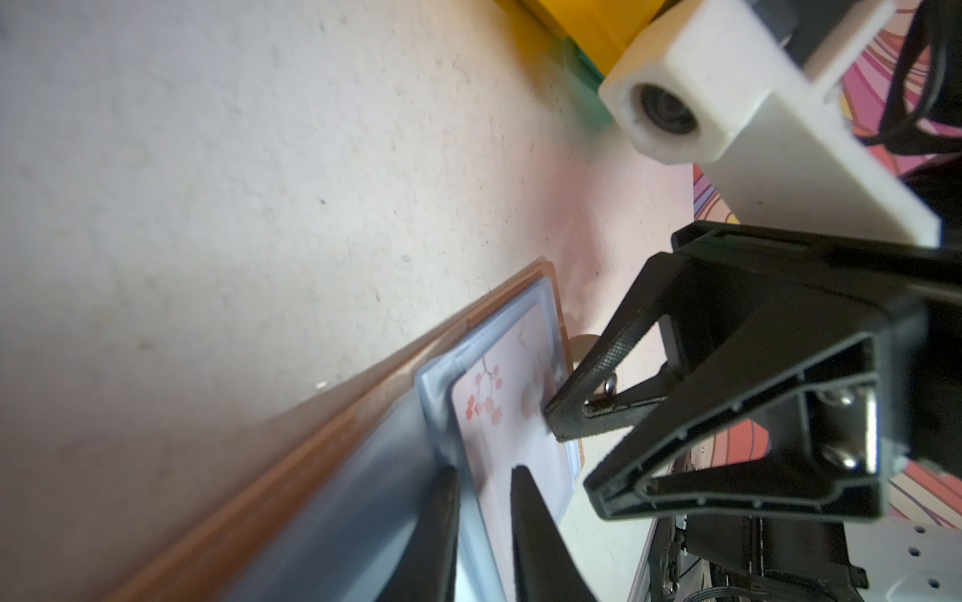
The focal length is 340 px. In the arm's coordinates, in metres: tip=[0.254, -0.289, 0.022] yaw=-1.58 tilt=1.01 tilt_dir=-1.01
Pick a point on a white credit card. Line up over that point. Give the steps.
White credit card: at (500, 417)
Spot straight below the gripper: (454, 475)
Error right in the picture: about 0.021 m
Error up in the picture: about 0.011 m
Picture right, in the arm's axes = (cos(yaw), sin(yaw)) = (cos(-1.58), sin(-1.58)) = (-0.009, -1.000)
Picture up, in the arm's axes = (-sin(yaw), cos(yaw)) = (1.000, -0.009)
Move = error right * picture right + error up * picture up = 0.021 * (-0.009, -1.000) + 0.011 * (1.000, -0.009) = (0.011, -0.021) m
Goal = tip + move = (0.254, -0.289) + (0.011, -0.021) = (0.265, -0.310) m
Distance to move = sqrt(0.011^2 + (-0.021)^2) = 0.024 m
Lined up to begin with (within 0.02 m)? 0.024 >= 0.02, so no
